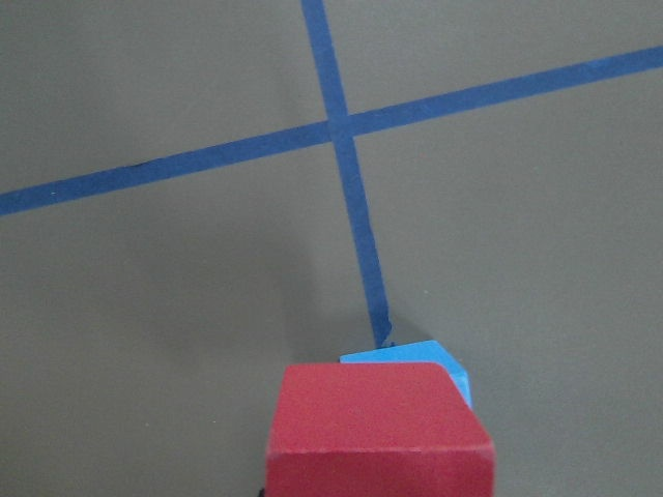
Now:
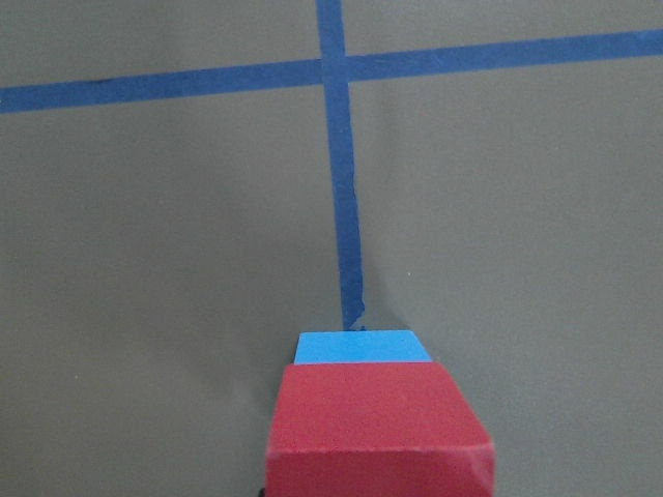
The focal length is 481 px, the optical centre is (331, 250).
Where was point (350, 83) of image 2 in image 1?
[355, 137]
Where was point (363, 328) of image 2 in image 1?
[392, 344]
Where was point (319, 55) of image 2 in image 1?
[326, 117]
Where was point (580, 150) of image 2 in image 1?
[556, 167]
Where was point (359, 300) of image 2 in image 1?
[387, 320]
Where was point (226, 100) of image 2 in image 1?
[251, 166]
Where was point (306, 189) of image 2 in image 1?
[329, 232]
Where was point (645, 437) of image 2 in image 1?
[647, 402]
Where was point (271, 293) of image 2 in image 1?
[311, 325]
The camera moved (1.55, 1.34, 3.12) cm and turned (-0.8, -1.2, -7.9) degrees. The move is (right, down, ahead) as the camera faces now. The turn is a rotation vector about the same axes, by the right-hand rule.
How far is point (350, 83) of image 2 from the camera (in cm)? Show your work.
Same point in image 1: (355, 137)
Lens distortion: small
Without the rotation = (355, 137) rotated by (0.8, 1.2, 7.9) degrees = (381, 135)
Shift in y = 135 - 83 = 52 px
Pixels from centre = 135 - 250 = -115 px
Depth = (focal length * move down - pixels from centre * move ahead) / shift = (481 * 1.34 - (-115) * 3.12) / 52 = (644.54 - (-358.8)) / 52 = 1003.34 / 52 = 19.3 cm
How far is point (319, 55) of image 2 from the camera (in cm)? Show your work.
Same point in image 1: (326, 117)
Lens distortion: small
Without the rotation = (326, 117) rotated by (0.8, 1.2, 7.9) degrees = (355, 111)
Shift in y = 111 - 55 = 56 px
Pixels from centre = 111 - 250 = -139 px
Depth = (focal length * move down - pixels from centre * move ahead) / shift = (481 * 1.34 - (-139) * 3.12) / 56 = (644.54 - (-433.68)) / 56 = 1078.22 / 56 = 19.3 cm
